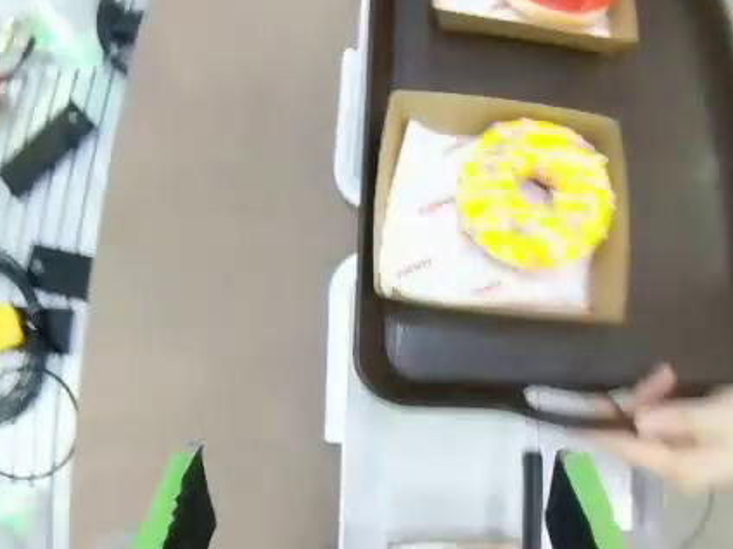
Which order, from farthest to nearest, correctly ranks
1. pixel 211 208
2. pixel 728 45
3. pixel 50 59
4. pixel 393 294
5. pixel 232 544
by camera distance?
pixel 50 59
pixel 211 208
pixel 232 544
pixel 728 45
pixel 393 294

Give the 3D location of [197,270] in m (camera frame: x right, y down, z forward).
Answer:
(-0.163, -0.005, 0.598)

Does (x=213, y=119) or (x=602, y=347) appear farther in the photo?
(x=213, y=119)

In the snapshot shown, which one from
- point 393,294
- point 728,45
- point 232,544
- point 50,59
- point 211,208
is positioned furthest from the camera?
point 50,59

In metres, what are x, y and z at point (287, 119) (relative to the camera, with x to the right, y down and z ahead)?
(-0.080, -0.160, 0.637)

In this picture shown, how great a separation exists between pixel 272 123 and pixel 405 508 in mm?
401

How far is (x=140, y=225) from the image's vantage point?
0.609 metres

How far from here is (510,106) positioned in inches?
14.12

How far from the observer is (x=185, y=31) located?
66.4cm

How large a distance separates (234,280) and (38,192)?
380mm

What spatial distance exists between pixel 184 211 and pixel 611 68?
0.417 metres

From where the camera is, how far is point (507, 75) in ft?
1.326

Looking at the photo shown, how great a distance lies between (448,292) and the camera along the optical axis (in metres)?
0.346

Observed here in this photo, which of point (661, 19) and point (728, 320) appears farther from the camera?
point (661, 19)

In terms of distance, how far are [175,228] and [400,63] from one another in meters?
0.307

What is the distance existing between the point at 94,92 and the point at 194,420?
51.2 cm

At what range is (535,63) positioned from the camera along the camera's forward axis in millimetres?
409

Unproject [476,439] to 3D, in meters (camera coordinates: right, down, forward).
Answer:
(0.100, 0.148, 0.553)

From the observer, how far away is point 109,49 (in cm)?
80.1

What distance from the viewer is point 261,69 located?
65.1cm

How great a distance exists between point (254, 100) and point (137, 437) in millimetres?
361

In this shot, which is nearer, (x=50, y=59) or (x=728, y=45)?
(x=728, y=45)

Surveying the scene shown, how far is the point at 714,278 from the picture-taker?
37.9 centimetres
